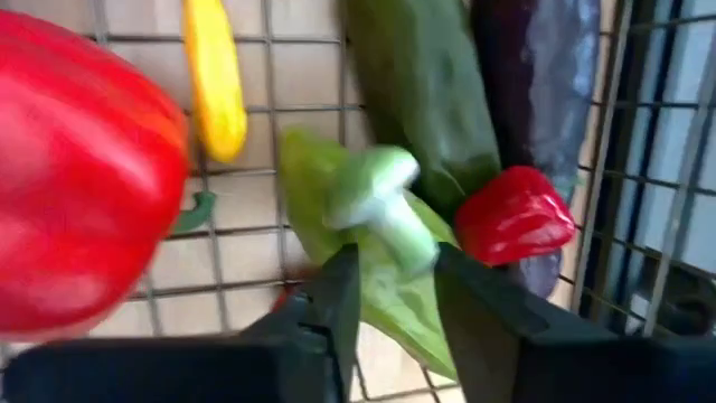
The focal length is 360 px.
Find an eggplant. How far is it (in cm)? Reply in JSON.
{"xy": [535, 34], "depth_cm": 11.8}
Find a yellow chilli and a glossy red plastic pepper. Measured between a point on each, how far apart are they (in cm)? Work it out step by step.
Yellow chilli: pixel (209, 46), depth ≈ 12.5 cm
Glossy red plastic pepper: pixel (95, 161), depth ≈ 8.0 cm
Offset across the image ≈ 4.5 cm
Depth offset = 12.5 − 8.0 = 4.5 cm
Total distance = √(offset across the image² + depth offset²) = √(4.5² + 4.5²) = 6.4 cm
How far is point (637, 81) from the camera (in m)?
0.160
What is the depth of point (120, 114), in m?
0.087
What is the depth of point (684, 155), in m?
0.175
